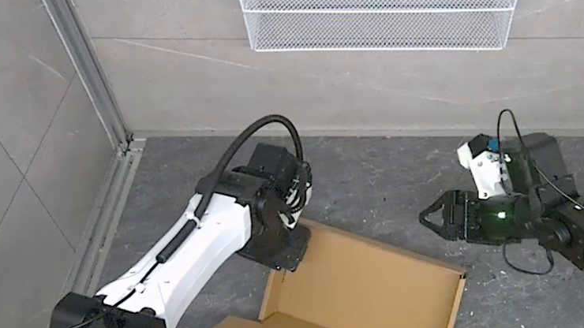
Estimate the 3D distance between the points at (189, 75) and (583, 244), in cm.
84.6
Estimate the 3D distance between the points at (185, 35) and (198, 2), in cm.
8.0
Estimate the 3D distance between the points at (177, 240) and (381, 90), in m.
0.715
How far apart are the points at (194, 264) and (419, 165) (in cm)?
70.4
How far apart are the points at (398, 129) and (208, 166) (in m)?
0.414
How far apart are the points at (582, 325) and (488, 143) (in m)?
0.389
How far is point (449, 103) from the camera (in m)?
1.219
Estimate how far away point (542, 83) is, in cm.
118.2
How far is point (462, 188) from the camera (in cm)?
114.5
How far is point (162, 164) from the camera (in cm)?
118.7
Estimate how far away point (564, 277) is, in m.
1.013
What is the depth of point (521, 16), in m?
1.058
